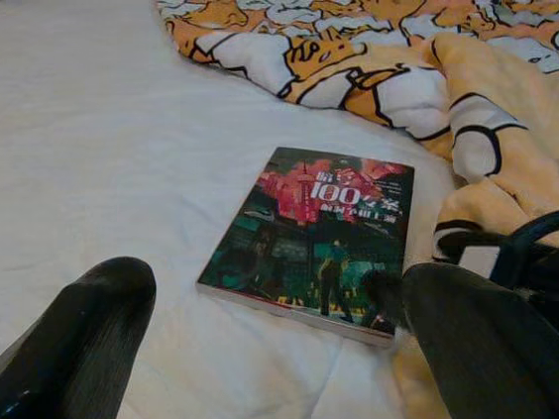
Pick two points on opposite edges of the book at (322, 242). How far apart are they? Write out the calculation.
Actual size ≈ 14.0 cm
Edge pixels: (229, 227), (403, 255)
Size in pixels = √((403 − 229)² + (255 − 227)²) = 176 px
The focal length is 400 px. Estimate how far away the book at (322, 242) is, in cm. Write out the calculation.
Depth = focal length × actual size / size in pixels = 400 × 14.0 / 176 = 31.8 cm
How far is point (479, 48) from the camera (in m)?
0.426
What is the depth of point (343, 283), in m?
0.290
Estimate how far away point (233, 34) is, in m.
0.572
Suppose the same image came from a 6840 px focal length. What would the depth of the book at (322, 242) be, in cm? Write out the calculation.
Depth = focal length × actual size / size in pixels = 6840 × 14.0 / 176 = 544.1 cm
